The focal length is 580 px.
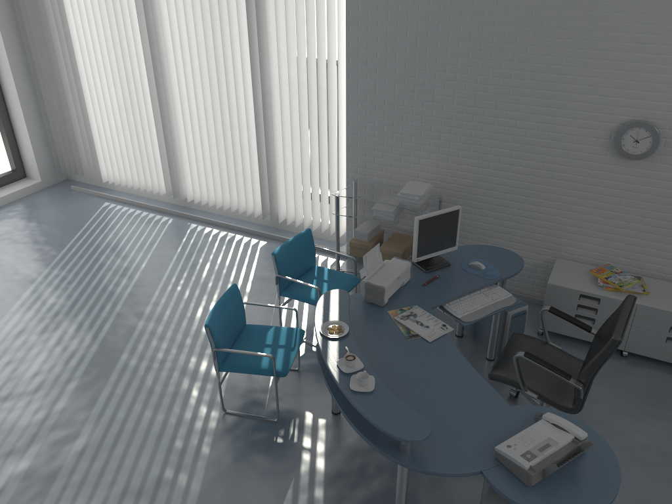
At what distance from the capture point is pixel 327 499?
3280 millimetres

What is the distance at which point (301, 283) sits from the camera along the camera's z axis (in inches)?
168

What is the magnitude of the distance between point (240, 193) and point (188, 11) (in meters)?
1.82

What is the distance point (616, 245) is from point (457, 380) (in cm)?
222

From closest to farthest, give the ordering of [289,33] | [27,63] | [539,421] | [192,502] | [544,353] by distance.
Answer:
[539,421] → [192,502] → [544,353] → [289,33] → [27,63]

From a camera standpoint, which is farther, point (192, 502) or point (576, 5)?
point (576, 5)

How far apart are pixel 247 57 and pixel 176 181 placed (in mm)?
1800

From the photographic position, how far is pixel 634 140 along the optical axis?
13.3 ft

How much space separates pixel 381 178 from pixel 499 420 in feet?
9.29

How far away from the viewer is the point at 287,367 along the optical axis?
367 centimetres

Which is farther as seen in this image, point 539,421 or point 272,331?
point 272,331

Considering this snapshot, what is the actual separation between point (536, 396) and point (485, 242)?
1821 mm

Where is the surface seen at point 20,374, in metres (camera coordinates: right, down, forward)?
(-2.30, 0.89, 4.23)

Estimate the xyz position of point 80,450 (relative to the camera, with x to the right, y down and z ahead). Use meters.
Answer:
(-1.58, 1.23, 3.61)

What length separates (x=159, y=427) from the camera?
3767 millimetres

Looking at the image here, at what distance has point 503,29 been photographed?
4.16 m

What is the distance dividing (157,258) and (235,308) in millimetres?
2115

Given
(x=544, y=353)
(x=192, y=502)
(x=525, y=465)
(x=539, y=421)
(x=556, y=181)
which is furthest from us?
(x=556, y=181)

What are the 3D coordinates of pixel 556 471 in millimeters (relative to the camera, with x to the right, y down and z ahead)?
(950, 945, 2504)

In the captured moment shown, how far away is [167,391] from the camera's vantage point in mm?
4059

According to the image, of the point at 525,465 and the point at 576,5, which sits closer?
the point at 525,465

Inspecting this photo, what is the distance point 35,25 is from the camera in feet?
21.2

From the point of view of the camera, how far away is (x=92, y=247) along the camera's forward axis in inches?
234
